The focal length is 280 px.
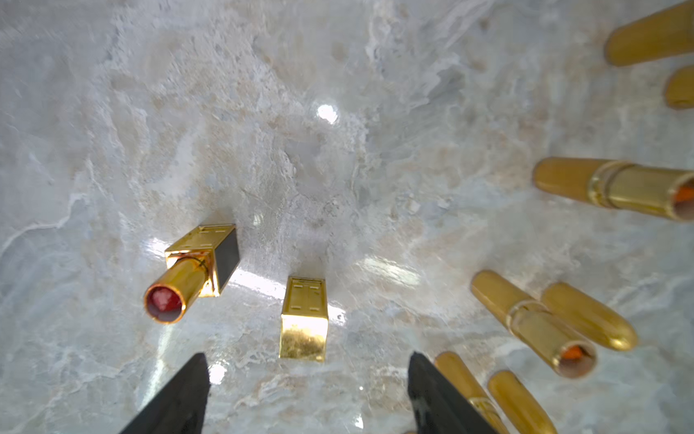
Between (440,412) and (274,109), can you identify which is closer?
(440,412)

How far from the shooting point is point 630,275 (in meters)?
0.19

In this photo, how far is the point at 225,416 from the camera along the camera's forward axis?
0.590 feet

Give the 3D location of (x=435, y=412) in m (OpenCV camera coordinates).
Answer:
(0.024, 0.050, 0.081)

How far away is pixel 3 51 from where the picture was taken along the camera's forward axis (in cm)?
11.6

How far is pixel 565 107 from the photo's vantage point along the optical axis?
0.16 metres

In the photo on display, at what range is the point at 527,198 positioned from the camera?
0.17 meters

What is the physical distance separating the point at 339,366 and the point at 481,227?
0.386ft

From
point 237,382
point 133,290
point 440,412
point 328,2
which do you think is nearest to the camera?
point 440,412

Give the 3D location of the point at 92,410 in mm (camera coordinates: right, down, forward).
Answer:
(-173, 123, 168)

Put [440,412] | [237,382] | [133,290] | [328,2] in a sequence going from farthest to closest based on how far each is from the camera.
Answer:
[237,382] > [133,290] > [328,2] > [440,412]

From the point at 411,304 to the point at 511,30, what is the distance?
5.69 inches

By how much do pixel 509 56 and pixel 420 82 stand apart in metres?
0.04

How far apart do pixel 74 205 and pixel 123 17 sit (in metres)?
0.10

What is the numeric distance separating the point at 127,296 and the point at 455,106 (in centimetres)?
21.4

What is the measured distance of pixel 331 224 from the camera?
157 millimetres

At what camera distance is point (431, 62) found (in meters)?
0.14

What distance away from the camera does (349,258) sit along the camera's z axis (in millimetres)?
163

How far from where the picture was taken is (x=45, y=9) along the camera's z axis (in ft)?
0.38

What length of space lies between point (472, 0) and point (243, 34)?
11.2 centimetres

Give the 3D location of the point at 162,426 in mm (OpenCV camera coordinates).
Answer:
(-45, 47, 62)

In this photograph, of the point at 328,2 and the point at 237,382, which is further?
the point at 237,382
